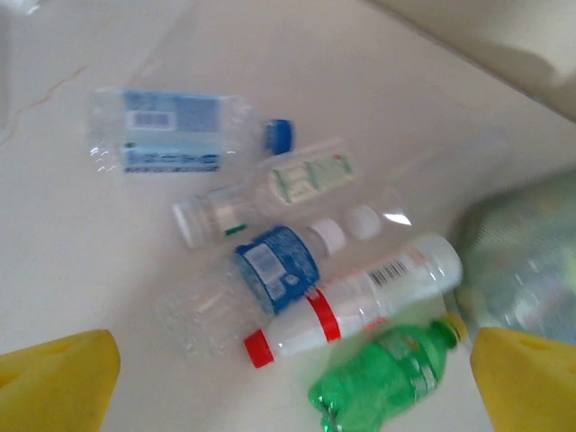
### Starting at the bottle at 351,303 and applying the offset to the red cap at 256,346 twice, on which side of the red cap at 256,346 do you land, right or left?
Left

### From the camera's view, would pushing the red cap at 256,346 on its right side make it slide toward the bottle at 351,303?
No

